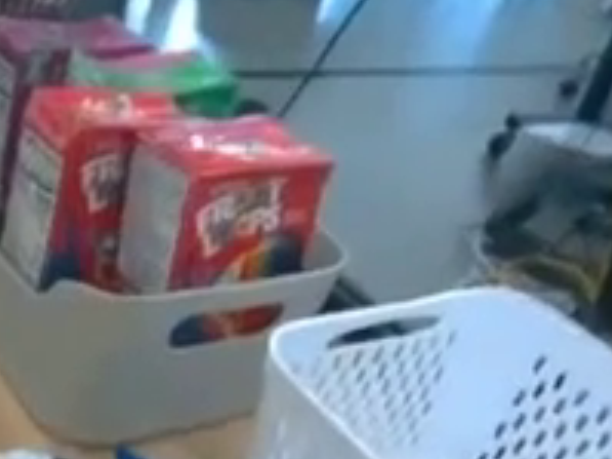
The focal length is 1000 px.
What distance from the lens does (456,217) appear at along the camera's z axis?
295.0 cm

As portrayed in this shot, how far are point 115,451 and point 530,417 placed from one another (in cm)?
17.8

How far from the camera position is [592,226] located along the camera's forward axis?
2.992m

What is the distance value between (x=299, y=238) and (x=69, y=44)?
14.4 centimetres

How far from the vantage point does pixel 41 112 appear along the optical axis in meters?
0.397

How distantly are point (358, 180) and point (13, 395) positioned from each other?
2.627 meters

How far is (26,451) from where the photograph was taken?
0.376 metres

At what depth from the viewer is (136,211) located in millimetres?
402

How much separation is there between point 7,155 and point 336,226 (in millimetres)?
2268

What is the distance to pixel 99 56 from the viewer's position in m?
0.464

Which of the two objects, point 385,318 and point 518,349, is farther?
point 518,349

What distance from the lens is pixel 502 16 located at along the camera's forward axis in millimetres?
5017

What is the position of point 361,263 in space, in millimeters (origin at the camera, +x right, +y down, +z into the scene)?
(122, 87, 2558)

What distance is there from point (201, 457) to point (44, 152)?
0.146 meters

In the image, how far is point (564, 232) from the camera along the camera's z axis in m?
2.939

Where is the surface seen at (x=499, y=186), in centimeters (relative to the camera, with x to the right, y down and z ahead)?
(55.3, -11.8, 323.8)

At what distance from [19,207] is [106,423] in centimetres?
9.7

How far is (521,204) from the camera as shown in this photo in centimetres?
300.5

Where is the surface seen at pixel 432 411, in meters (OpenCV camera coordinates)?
(0.053, 0.081, 0.458)
